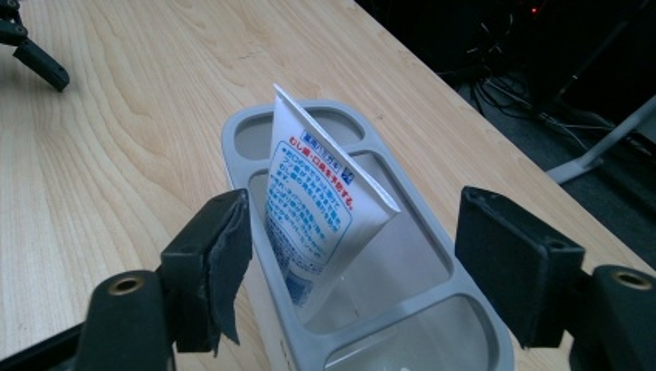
Quick one: depth of the spot at [495, 57]?
Answer:
The distance between the lens and the spot at [495, 57] is 167.9 cm.
Please report how much more distance separates the camera from the spot at [649, 121] than from the spot at [557, 294].
Answer:
Compared with the spot at [557, 294], the spot at [649, 121] is farther from the lens by 116.3 cm.
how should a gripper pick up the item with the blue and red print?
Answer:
grip it gently across its flat sides so it doesn't get squeezed too hard, then lift it straight up.
depth from camera for the tube located at [313, 215]
Answer:
The distance between the lens and the tube located at [313, 215] is 12.4 cm.
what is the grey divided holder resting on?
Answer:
it's sitting on a light wood-grain table.
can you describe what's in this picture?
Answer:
a white tube with blue and red japanese text stands in a grey divided holder on a wooden table, with black gripper fingers on either side and some cables on the dark floor behind.
